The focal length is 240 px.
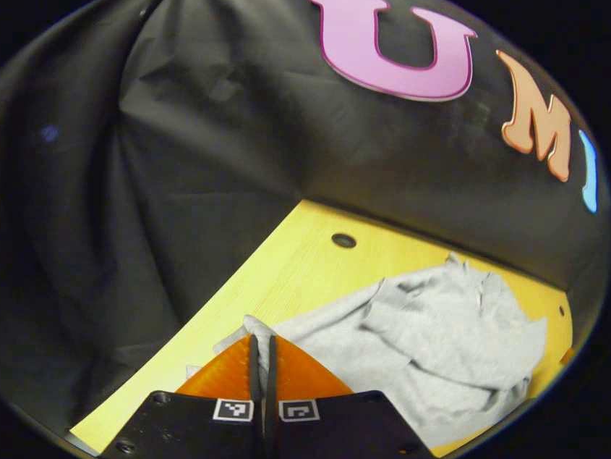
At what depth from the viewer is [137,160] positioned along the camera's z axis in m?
0.411

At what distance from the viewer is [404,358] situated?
23.7 cm

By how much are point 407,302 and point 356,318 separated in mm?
98

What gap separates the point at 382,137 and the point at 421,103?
0.398 feet

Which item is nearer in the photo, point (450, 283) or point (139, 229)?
point (450, 283)

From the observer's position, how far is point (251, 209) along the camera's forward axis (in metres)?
0.577

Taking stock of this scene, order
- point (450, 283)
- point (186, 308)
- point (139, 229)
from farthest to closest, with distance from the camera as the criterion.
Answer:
point (186, 308) → point (139, 229) → point (450, 283)

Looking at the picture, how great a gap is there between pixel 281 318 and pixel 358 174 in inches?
14.56

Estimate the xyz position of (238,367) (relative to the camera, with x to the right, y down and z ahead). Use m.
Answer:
(-0.031, 0.079, 0.094)

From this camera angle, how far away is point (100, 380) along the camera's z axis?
36.7 cm

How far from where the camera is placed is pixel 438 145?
385mm

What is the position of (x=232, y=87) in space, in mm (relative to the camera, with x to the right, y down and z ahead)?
(-135, -341, 380)

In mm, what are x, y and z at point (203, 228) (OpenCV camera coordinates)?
(-272, -5, 576)

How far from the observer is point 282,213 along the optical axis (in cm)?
59.9

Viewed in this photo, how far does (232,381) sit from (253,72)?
528 millimetres

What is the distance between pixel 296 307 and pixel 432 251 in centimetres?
37.2

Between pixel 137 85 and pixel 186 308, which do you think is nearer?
pixel 137 85

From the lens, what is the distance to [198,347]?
0.226 metres

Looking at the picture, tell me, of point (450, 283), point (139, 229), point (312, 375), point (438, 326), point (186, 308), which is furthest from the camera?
point (186, 308)

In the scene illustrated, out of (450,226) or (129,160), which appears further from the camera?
(450,226)

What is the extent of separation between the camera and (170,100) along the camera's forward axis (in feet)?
1.207

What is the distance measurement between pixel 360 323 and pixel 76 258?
591 mm

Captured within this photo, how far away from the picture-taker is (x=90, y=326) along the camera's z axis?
37.3 centimetres
